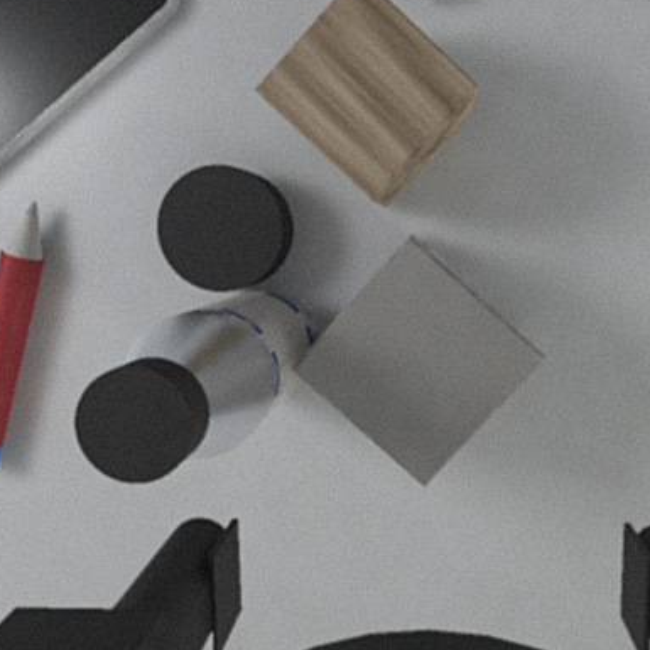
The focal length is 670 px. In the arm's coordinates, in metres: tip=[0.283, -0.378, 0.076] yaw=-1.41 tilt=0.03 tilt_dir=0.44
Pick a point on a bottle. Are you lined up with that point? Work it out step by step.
Bottle: pixel (193, 385)
Going straight down, the gripper lands at: (432, 418)
Gap right in the picture ≈ -0.062 m
Gap up in the picture ≈ 0.026 m
Picture right, in the arm's axes = (cos(yaw), sin(yaw)) = (cos(-1.41), sin(-1.41)) = (0.160, -0.987)
Picture up, in the arm's axes = (-sin(yaw), cos(yaw)) = (0.987, 0.160)
Move = gap right * picture right + gap up * picture up = -0.062 * (0.160, -0.987) + 0.026 * (0.987, 0.160) = (0.016, 0.065) m
Goal = tip + move = (0.283, -0.378) + (0.016, 0.065) = (0.299, -0.313) m
Length of the move = sqrt(0.016^2 + 0.065^2) = 0.067 m
Lined up (within 0.02 m)? 0.067 >= 0.02, so no
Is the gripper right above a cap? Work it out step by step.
Cap: pixel (223, 228)
Going straight down, the gripper lands at: (432, 418)
Gap right in the picture ≈ -0.085 m
Gap up in the picture ≈ 0.068 m
Picture right, in the arm's axes = (cos(yaw), sin(yaw)) = (cos(-1.41), sin(-1.41)) = (0.160, -0.987)
Picture up, in the arm's axes = (-sin(yaw), cos(yaw)) = (0.987, 0.160)
Move = gap right * picture right + gap up * picture up = -0.085 * (0.160, -0.987) + 0.068 * (0.987, 0.160) = (0.054, 0.095) m
Goal = tip + move = (0.283, -0.378) + (0.054, 0.095) = (0.337, -0.283) m
Length of the move = sqrt(0.054^2 + 0.095^2) = 0.109 m
Lined up (within 0.02 m)? 0.109 >= 0.02, so no
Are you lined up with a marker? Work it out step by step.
Marker: pixel (2, 348)
Going straight down, the gripper lands at: (432, 418)
Gap right in the picture ≈ -0.187 m
Gap up in the picture ≈ 0.016 m
Picture right, in the arm's axes = (cos(yaw), sin(yaw)) = (cos(-1.41), sin(-1.41)) = (0.160, -0.987)
Picture up, in the arm's axes = (-sin(yaw), cos(yaw)) = (0.987, 0.160)
Move = gap right * picture right + gap up * picture up = -0.187 * (0.160, -0.987) + 0.016 * (0.987, 0.160) = (-0.014, 0.187) m
Goal = tip + move = (0.283, -0.378) + (-0.014, 0.187) = (0.269, -0.191) m
Length of the move = sqrt((-0.014)^2 + 0.187^2) = 0.188 m
Lined up (within 0.02 m)? 0.188 >= 0.02, so no
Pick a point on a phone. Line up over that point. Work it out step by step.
Phone: pixel (5, 43)
Going straight down, the gripper lands at: (432, 418)
Gap right in the picture ≈ -0.182 m
Gap up in the picture ≈ 0.147 m
Picture right, in the arm's axes = (cos(yaw), sin(yaw)) = (cos(-1.41), sin(-1.41)) = (0.160, -0.987)
Picture up, in the arm's axes = (-sin(yaw), cos(yaw)) = (0.987, 0.160)
Move = gap right * picture right + gap up * picture up = -0.182 * (0.160, -0.987) + 0.147 * (0.987, 0.160) = (0.116, 0.203) m
Goal = tip + move = (0.283, -0.378) + (0.116, 0.203) = (0.399, -0.175) m
Length of the move = sqrt(0.116^2 + 0.203^2) = 0.234 m
Lined up before moving (within 0.02 m)? 0.234 >= 0.02, so no
